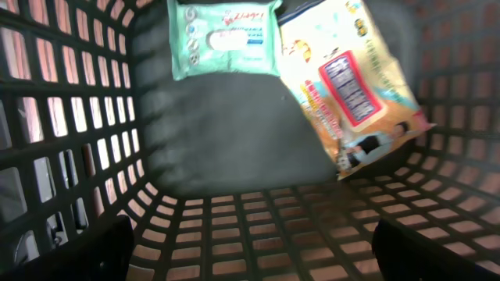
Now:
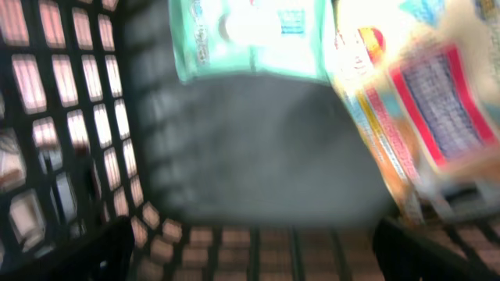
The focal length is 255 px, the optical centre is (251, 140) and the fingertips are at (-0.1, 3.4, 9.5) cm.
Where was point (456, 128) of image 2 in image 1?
[360, 102]
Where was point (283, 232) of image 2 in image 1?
[257, 193]
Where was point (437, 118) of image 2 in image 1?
[349, 96]
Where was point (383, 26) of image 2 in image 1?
[308, 39]
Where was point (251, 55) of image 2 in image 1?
[228, 59]
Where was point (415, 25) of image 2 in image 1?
[326, 39]
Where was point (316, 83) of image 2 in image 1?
[272, 77]
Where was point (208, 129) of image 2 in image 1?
[196, 117]
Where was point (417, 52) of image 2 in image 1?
[331, 55]
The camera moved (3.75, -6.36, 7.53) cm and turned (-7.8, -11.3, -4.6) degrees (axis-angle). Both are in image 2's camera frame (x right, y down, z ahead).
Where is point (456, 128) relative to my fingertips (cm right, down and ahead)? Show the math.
Match in image 1: (360, 102)
Lens distortion: small
Corrected for the turn = (360, 102) rotated by (7.8, 11.3, 4.6) degrees = (435, 71)
Parallax in y = 71 - 128 = -57 px
Pixels from centre = 71 - 140 = -69 px
Depth = (focal length · move down - pixels from centre · move ahead) / parallax = (255 · (-6.36) - (-69) · 7.53) / (-57) = (-1621.8 - (-519.57)) / (-57) = -1102.23 / (-57) = 19.3 cm
Right of the camera ≈ 15.7 cm
Down from the camera ≈ -1.0 cm
Offset = (right, down, depth) - fingertips = (15.7, -1.0, 19.3) - (-0.1, 3.4, 9.5) = (15.8, -4.4, 9.8) cm
Between the fingers? no
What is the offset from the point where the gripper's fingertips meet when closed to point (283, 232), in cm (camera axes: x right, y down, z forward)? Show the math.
Match in image 1: (257, 193)
Lens distortion: small
Corrected for the turn = (257, 193) rotated by (7.8, 11.3, 4.6) degrees = (305, 161)
Parallax in y = 161 - 232 = -71 px
Pixels from centre = 161 - 140 = 21 px
Depth = (focal length · move down - pixels from centre · move ahead) / parallax = (255 · (-6.36) - 21 · 7.53) / (-71) = (-1621.8 - 158.13) / (-71) = -1779.93 / (-71) = 25.1 cm
Right of the camera = (x - centre x) · depth / focal length = (283 - 251) · 25.1 / 255 = 3.1 cm
Down from the camera = (y - centre y) · depth / focal length = (232 - 140) · 25.1 / 255 = 9.1 cm
Offset = (right, down, depth) - fingertips = (3.1, 9.1, 25.1) - (-0.1, 3.4, 9.5) = (3.2, 5.7, 15.6) cm
Between the fingers? no
